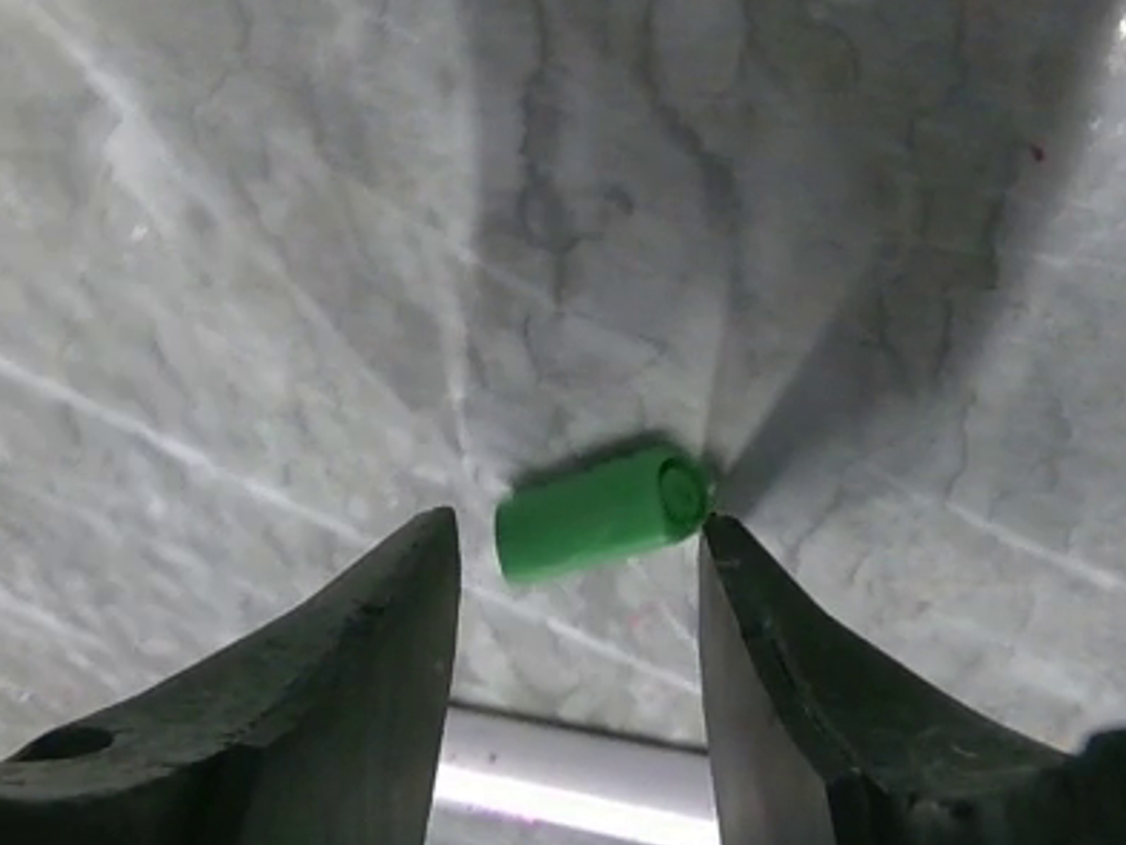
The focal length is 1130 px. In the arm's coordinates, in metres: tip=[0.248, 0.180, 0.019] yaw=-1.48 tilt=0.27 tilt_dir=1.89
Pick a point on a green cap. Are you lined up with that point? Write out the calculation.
Green cap: pixel (623, 508)
Spot straight below the gripper: (575, 543)
Gap right in the image ≈ 0.006 m
Gap up in the image ≈ 0.010 m
Image right, in the arm's axes = (cos(yaw), sin(yaw)) = (cos(-1.48), sin(-1.48)) = (0.091, -0.996)
Image up, in the arm's axes = (-sin(yaw), cos(yaw)) = (0.996, 0.091)
Move = gap right × image right + gap up × image up = 0.006 × (0.091, -0.996) + 0.010 × (0.996, 0.091) = (0.011, -0.005) m
Goal = tip + move = (0.248, 0.180) + (0.011, -0.005) = (0.259, 0.175) m
Distance to move = √(0.011² + (-0.005)²) = 0.012 m
Lined up (within 0.02 m)? 0.012 < 0.02, so yes
